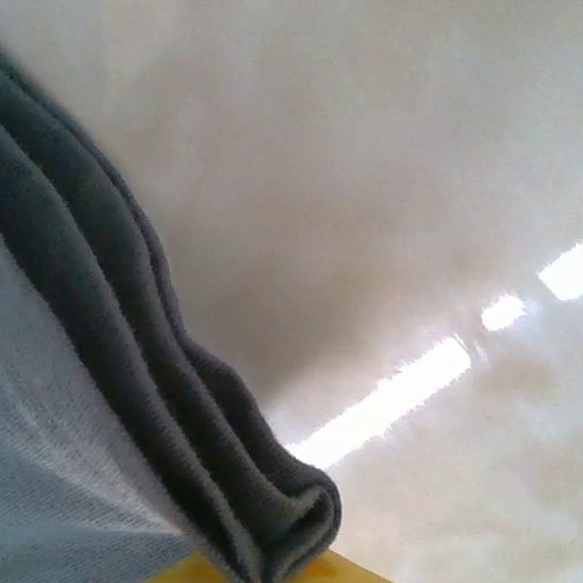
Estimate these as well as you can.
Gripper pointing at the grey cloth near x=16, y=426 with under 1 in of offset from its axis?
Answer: No
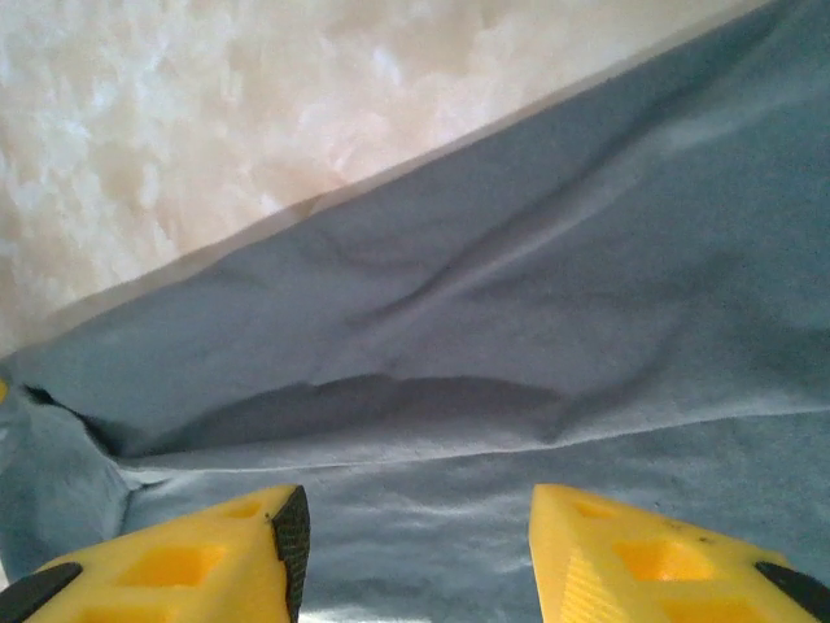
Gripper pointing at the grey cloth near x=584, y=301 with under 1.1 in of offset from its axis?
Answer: No
